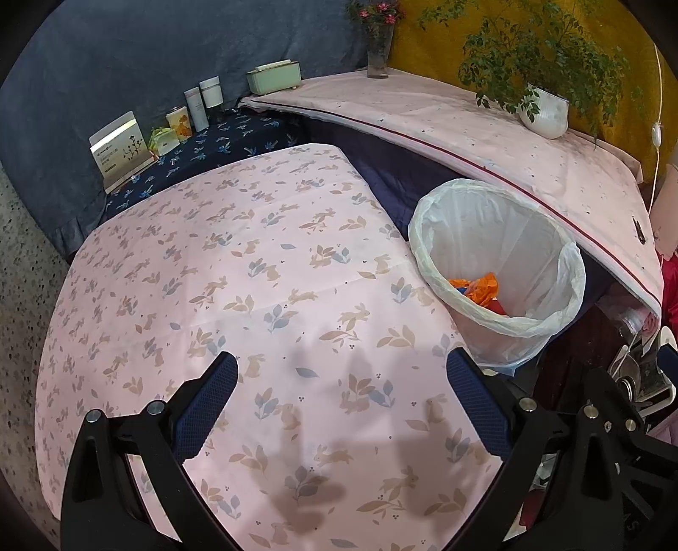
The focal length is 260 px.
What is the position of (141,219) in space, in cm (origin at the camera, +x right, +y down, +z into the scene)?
(-39.4, -11.1, 39.9)

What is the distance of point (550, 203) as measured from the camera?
29.0cm

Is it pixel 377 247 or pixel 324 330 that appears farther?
pixel 377 247

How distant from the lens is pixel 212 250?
1.042ft

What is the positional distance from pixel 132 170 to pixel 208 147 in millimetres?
287

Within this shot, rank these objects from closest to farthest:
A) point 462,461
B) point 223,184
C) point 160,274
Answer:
point 462,461, point 160,274, point 223,184

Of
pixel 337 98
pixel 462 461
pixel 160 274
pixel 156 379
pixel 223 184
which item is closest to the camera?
pixel 462 461

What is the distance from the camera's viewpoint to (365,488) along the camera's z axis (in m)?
0.147

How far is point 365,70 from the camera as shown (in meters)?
1.019

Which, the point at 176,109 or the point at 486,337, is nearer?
the point at 486,337

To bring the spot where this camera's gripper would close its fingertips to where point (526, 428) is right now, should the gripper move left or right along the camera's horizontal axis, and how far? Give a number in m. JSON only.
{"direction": "right", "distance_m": 0.054}

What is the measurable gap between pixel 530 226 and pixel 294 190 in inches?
14.89

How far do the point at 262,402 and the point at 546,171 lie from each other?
57.2 centimetres

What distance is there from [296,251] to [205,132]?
849 millimetres

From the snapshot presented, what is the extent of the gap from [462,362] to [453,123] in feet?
1.891

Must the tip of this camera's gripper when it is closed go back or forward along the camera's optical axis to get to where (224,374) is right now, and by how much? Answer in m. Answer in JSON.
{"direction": "back", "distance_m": 0.038}

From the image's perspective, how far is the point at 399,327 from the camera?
23.1 cm

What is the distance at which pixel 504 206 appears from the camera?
0.346m

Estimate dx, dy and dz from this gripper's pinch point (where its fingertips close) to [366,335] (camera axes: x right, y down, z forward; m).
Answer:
(0.024, 0.020, 0.100)

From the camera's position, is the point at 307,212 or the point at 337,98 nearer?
the point at 307,212

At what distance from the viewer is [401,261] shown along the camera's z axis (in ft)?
0.898

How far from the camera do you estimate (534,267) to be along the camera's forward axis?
33.4cm

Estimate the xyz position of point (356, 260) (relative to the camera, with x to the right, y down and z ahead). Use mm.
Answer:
(18, -17, 285)

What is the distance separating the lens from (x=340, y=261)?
28.6cm

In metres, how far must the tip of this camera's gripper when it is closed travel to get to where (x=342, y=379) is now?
0.092

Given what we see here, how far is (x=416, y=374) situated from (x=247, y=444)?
15.4cm

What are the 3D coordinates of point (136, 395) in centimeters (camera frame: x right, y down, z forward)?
(-22.0, 13.0, 19.4)
